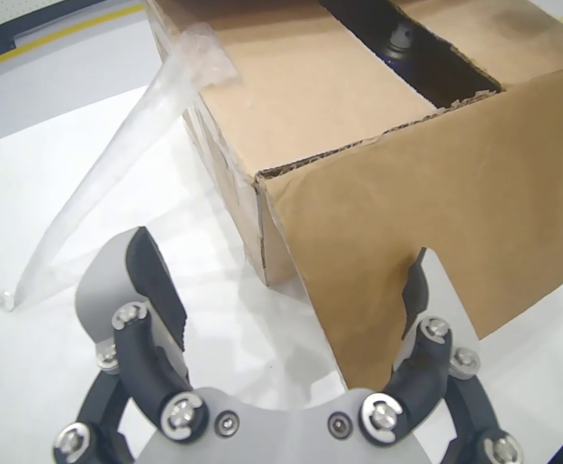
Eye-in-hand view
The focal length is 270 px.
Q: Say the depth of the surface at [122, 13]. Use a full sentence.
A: The surface at [122, 13] has a depth from the camera of 164.8 cm.
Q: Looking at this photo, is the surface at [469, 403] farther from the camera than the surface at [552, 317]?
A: No.
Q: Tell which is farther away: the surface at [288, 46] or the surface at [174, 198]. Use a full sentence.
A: Comparing the surface at [288, 46] with the surface at [174, 198], the object at greater depth is the surface at [174, 198].
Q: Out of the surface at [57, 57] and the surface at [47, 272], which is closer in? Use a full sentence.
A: Between the surface at [57, 57] and the surface at [47, 272], the one closer to the camera is the surface at [47, 272].
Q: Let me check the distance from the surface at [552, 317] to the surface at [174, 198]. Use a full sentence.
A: The surface at [174, 198] lies at a distance from the surface at [552, 317] of about 40.2 cm.
